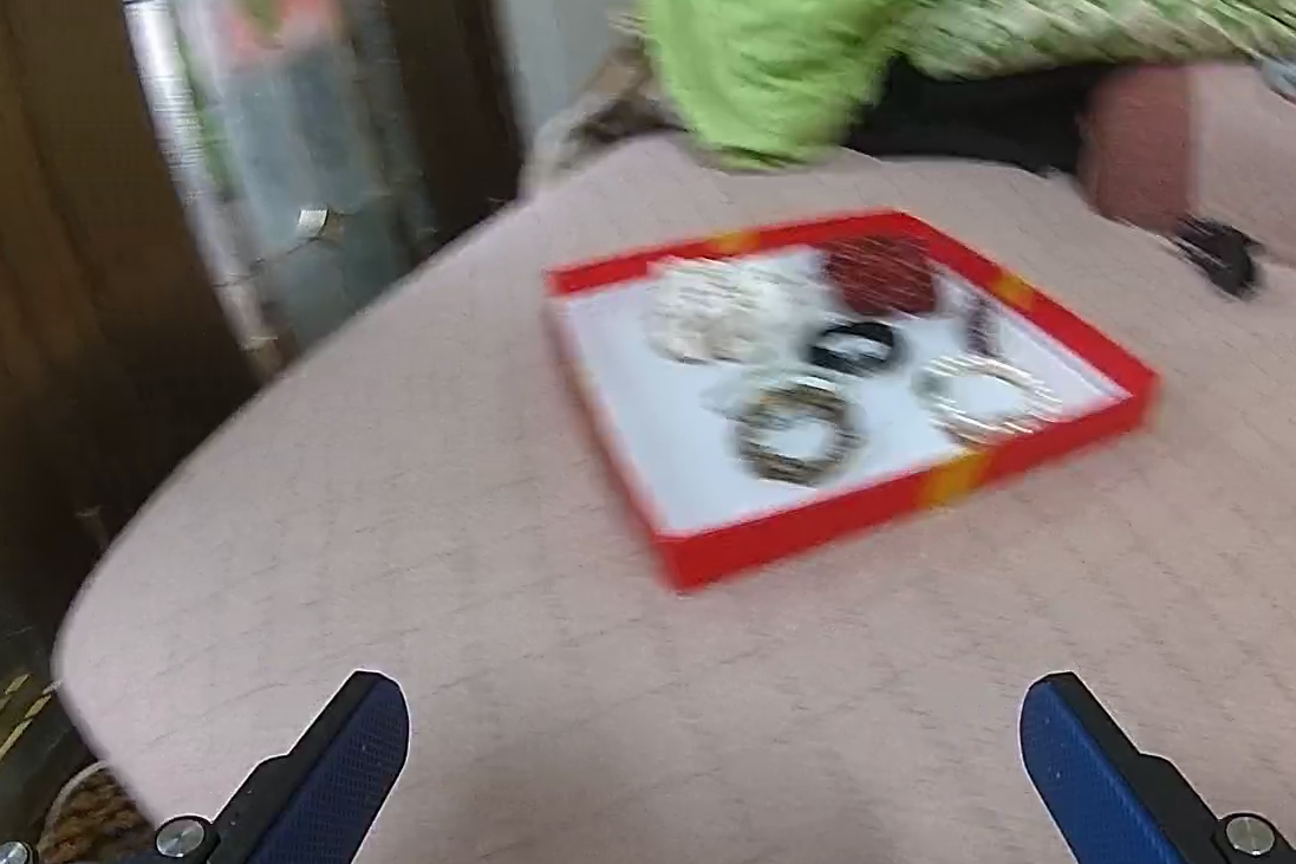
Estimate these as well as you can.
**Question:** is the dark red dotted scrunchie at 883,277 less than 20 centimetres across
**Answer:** Yes

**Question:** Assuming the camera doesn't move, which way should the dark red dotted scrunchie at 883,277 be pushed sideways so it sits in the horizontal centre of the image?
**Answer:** Left

